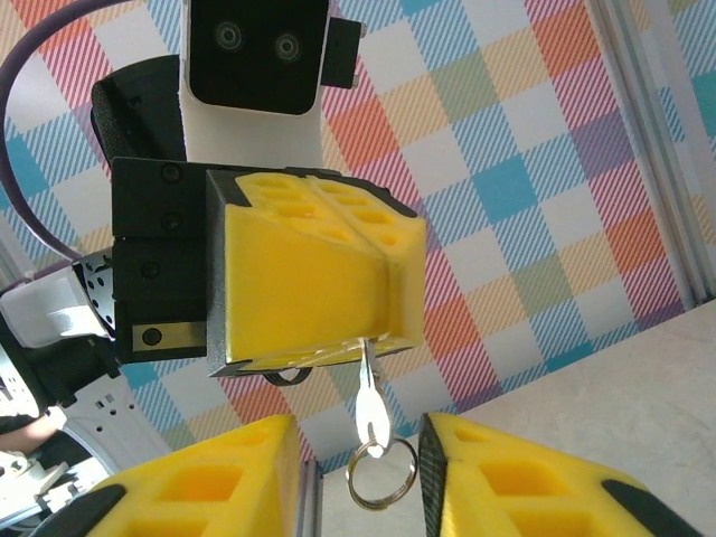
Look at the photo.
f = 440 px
the spot at (264, 134) camera distance	154mm
sensor-to-spot at (361, 56) distance	674mm
dist the spot at (499, 288) to the spot at (658, 367)	248mm
the spot at (658, 367) camera distance	606mm
farther one between the spot at (710, 258) and the spot at (655, 414)	The spot at (710, 258)
the spot at (203, 54) z-depth	138mm
the spot at (499, 288) distance from lens	745mm
